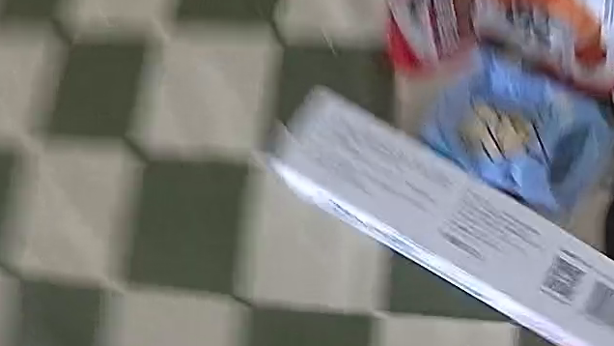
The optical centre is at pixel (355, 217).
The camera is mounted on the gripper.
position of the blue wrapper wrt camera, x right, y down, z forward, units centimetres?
(7.8, -4.7, 30.0)
